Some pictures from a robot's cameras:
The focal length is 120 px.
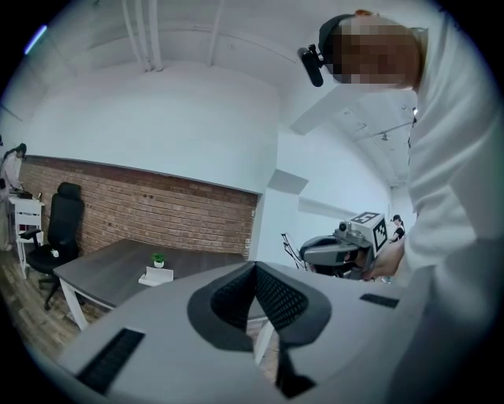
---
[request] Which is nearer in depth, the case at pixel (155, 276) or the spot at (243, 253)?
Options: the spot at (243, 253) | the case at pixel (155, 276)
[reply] the case at pixel (155, 276)
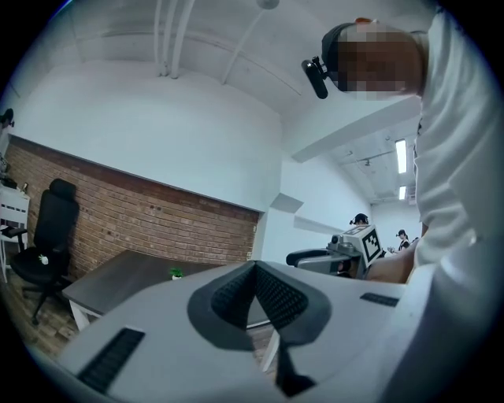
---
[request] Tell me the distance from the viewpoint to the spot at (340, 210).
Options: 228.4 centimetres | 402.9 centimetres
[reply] 228.4 centimetres
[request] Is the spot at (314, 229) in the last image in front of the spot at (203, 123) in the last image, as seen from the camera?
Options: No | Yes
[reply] No
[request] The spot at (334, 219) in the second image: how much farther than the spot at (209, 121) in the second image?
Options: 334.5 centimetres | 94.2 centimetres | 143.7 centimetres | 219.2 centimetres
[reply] 94.2 centimetres
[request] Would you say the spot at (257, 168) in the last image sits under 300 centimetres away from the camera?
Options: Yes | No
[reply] Yes
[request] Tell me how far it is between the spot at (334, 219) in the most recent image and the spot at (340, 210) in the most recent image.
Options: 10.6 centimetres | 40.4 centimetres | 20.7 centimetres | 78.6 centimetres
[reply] 40.4 centimetres
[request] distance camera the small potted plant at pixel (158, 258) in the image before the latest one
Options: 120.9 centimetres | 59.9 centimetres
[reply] 59.9 centimetres
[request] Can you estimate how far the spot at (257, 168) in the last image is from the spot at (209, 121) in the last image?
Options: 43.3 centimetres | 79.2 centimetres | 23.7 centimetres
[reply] 79.2 centimetres
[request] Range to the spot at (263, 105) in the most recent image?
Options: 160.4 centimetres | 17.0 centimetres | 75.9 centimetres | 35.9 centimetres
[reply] 160.4 centimetres
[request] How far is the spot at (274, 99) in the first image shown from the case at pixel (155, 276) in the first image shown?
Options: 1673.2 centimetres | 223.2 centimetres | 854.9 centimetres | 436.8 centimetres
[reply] 223.2 centimetres
